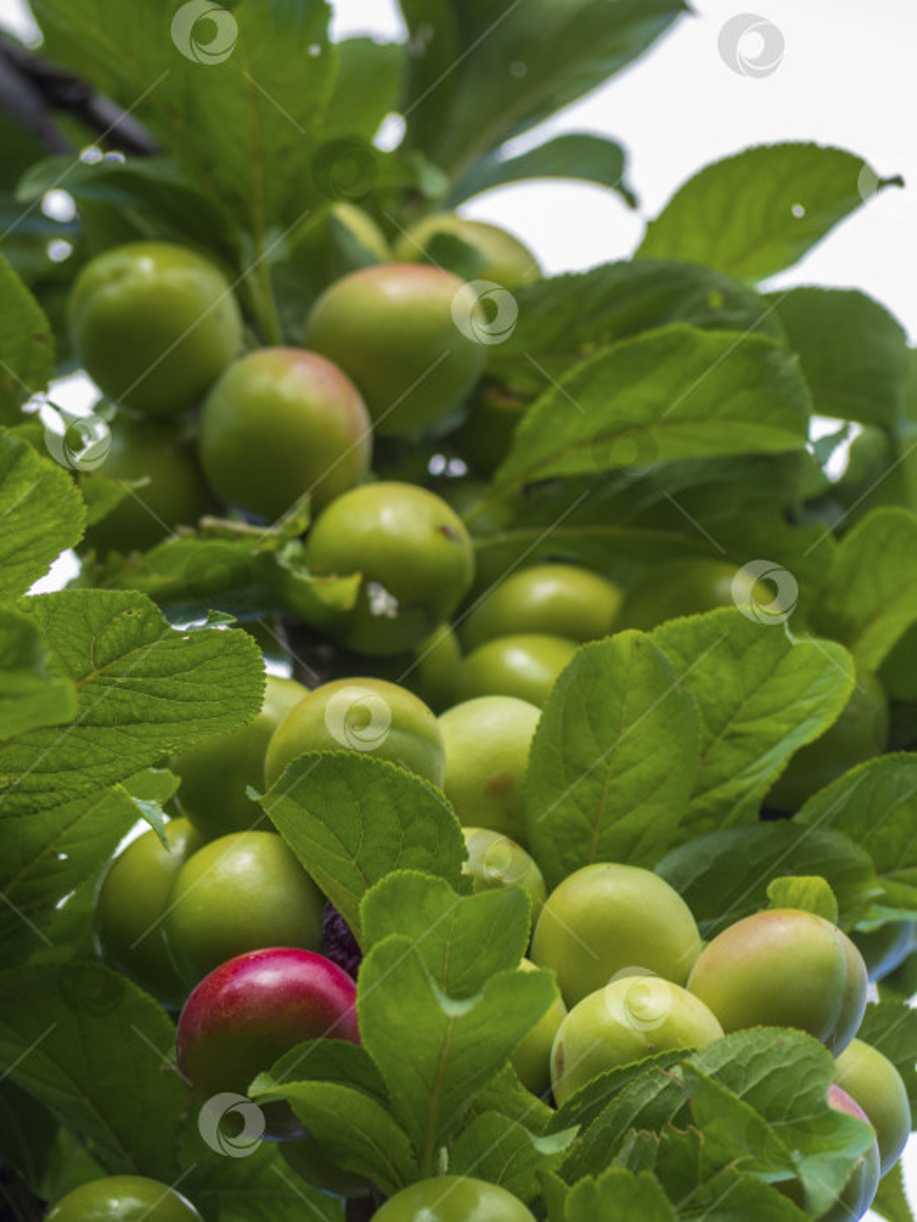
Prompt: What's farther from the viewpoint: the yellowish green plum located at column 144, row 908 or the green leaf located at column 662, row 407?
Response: My answer is the green leaf.

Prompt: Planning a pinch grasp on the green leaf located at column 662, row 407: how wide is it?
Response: Around 28 millimetres across.

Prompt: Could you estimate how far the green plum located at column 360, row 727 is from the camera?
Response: Looks like 389 millimetres.

